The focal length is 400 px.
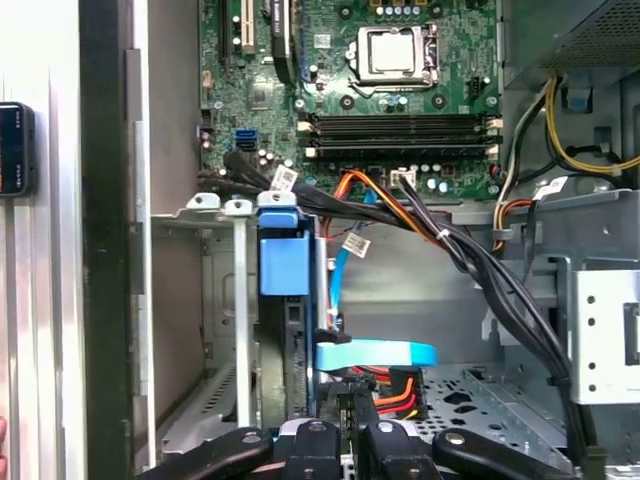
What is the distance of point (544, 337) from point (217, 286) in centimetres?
24.5

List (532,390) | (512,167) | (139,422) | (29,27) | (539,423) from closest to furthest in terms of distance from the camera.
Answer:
1. (139,422)
2. (539,423)
3. (532,390)
4. (512,167)
5. (29,27)

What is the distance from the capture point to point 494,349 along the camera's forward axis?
34.2 centimetres

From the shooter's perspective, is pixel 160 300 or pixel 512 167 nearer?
pixel 160 300

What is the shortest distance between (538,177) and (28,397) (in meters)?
0.481

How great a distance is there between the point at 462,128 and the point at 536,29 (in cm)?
8.2

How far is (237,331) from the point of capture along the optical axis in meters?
0.186

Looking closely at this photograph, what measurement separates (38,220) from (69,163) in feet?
0.186

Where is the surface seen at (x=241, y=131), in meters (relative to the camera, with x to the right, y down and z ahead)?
(-0.064, -0.091, 0.319)

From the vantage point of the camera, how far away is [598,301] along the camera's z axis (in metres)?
0.178

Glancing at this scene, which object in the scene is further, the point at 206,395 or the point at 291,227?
the point at 206,395

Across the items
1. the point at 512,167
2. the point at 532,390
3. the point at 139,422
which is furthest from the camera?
the point at 512,167

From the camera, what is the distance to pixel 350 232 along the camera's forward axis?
286 mm

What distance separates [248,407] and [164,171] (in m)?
0.143

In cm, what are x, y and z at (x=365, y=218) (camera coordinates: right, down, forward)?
(3.1, -1.8, 27.3)

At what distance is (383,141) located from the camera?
31.5 cm

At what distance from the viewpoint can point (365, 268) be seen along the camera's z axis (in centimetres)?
34.3

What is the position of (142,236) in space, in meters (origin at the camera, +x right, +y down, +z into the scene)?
(-0.078, -0.004, 0.172)

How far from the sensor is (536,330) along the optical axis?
22.0 cm

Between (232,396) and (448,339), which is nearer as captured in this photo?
(232,396)

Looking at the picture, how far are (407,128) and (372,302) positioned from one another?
0.485ft

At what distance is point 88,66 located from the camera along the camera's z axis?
0.543 ft

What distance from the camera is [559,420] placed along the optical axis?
0.819 ft
